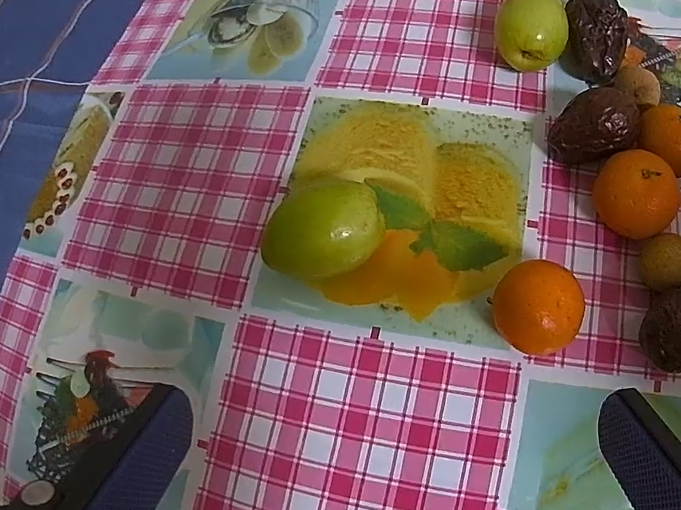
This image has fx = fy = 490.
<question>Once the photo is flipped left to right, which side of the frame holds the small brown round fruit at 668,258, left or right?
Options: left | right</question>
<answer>left</answer>
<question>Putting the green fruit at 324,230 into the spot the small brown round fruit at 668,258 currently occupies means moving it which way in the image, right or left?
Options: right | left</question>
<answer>right</answer>
